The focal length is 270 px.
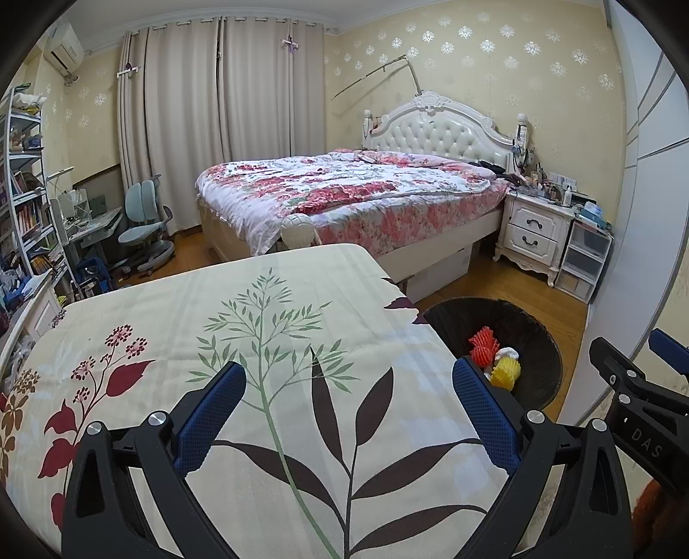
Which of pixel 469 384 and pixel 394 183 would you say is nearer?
pixel 469 384

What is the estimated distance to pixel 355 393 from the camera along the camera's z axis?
0.237 m

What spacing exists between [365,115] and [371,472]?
3.358 m

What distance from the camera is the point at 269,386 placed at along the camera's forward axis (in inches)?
9.54

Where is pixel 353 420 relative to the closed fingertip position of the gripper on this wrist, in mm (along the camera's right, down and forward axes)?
(6, 81, 81)

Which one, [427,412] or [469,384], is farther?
[427,412]

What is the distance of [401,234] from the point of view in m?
1.011

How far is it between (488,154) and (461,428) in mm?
2329

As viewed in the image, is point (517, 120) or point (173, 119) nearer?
point (517, 120)

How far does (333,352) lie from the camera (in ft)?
0.930

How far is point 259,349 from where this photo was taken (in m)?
0.284

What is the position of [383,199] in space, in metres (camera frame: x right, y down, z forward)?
(0.138, -0.332, 0.933)

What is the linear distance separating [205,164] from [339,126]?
72.02 inches

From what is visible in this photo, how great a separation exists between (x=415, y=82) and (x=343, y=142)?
1353mm

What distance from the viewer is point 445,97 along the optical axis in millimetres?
1860

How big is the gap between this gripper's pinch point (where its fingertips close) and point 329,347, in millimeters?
164

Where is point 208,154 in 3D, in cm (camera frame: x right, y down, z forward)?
(-148.0, -144.9, 228.8)

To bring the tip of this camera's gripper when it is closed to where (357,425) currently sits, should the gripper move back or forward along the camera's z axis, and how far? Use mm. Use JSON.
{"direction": "forward", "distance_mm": 78}

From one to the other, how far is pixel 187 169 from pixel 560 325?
3.447 meters

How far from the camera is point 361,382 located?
0.249m

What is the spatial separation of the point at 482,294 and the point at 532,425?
160.0cm

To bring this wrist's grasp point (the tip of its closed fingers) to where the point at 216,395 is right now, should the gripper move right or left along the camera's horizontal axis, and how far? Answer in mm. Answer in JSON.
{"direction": "left", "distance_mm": 49}

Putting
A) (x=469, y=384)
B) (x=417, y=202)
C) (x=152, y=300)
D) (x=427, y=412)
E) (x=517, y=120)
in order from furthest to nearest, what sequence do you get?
(x=517, y=120) > (x=417, y=202) > (x=152, y=300) > (x=427, y=412) > (x=469, y=384)

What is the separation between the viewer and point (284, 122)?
264.0cm

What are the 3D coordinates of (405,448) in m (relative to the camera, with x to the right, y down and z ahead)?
(0.050, 0.132, 0.187)

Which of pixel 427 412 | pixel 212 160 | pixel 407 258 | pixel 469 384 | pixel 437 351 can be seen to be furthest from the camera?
pixel 212 160

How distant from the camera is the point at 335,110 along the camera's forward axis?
2984 mm
